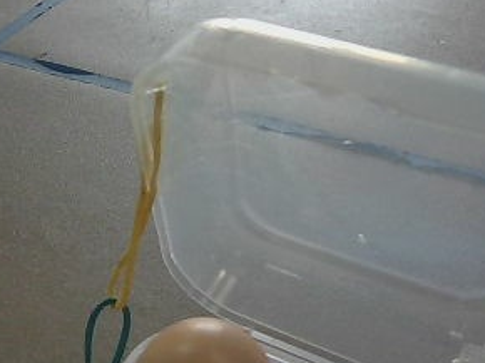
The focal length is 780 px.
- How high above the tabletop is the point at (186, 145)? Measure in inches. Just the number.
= 4
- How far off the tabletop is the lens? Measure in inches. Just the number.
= 9
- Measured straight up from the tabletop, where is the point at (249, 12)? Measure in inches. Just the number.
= 0
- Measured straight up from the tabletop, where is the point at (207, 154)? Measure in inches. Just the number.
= 4
